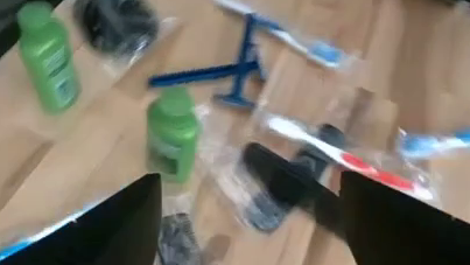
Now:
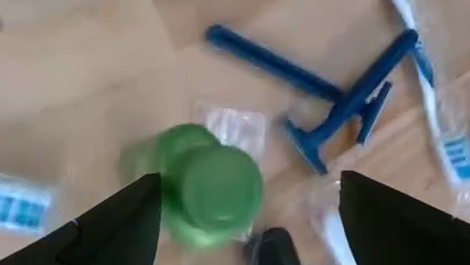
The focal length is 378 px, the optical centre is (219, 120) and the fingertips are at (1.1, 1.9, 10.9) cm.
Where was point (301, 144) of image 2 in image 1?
[232, 100]
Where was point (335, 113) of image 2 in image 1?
[240, 76]
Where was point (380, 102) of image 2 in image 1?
[259, 55]
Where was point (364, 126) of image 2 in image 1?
[259, 72]
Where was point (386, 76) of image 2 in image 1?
[252, 42]
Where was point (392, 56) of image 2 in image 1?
[247, 32]
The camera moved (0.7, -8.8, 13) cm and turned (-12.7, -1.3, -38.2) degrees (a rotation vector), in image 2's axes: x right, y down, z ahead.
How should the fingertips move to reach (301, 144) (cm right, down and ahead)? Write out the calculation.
Match in image 1: (232, 100)
Lens distortion: small
Without the rotation = (232, 100) rotated by (12.7, 1.3, 38.2) degrees = (278, 36)
Parallax in y = 36 − 144 = -108 px
Pixels from centre = 36 − 120 = -84 px
Depth = (focal length × move down − pixels from centre × move ahead) / parallax = (378 × (-8.8) − (-84) × 13) / (-108) = (-3326.4 − (-1092)) / (-108) = -2234.4 / (-108) = 20.7 cm
Right of the camera = (x − centre x) × depth / focal length = (301 − 219) × 20.7 / 378 = 4.5 cm
Down from the camera = (y − centre y) × depth / focal length = (144 − 120) × 20.7 / 378 = 1.3 cm
Offset = (right, down, depth) − fingertips = (4.5, 1.3, 20.7) − (1.1, 1.9, 10.9) = (3.4, -0.6, 9.8) cm
If I closed now, would that point be between the fingertips? no
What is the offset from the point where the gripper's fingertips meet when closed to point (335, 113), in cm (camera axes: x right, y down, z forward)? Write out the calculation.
Match in image 1: (240, 76)
Lens distortion: small
Without the rotation = (240, 76) rotated by (12.7, 1.3, 38.2) degrees = (301, 20)
Parallax in y = 20 − 113 = -93 px
Pixels from centre = 20 − 120 = -100 px
Depth = (focal length × move down − pixels from centre × move ahead) / parallax = (378 × (-8.8) − (-100) × 13) / (-93) = (-3326.4 − (-1300)) / (-93) = -2026.4 / (-93) = 21.8 cm
Right of the camera = (x − centre x) × depth / focal length = (335 − 219) × 21.8 / 378 = 6.7 cm
Down from the camera = (y − centre y) × depth / focal length = (113 − 120) × 21.8 / 378 = -0.4 cm
Offset = (right, down, depth) − fingertips = (6.7, -0.4, 21.8) − (1.1, 1.9, 10.9) = (5.6, -2.3, 10.9) cm
If I closed now, would that point be between the fingertips? no
